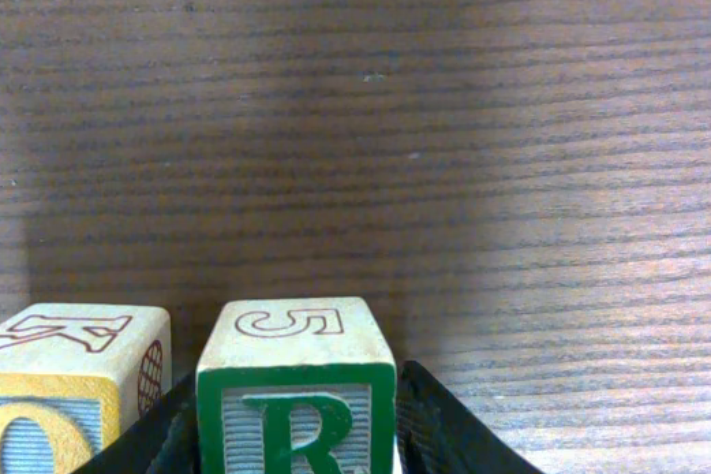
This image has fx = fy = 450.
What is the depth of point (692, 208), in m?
0.10
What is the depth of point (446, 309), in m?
0.10
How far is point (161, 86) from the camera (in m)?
0.09
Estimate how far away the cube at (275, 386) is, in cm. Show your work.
Real size ≈ 3.0 cm
Endpoints: (197, 386), (395, 386)
Size in pixels = 395 - 197 = 198 px
Depth = focal length · real size / size in pixels = 450 · 3.0 / 198 = 6.8 cm
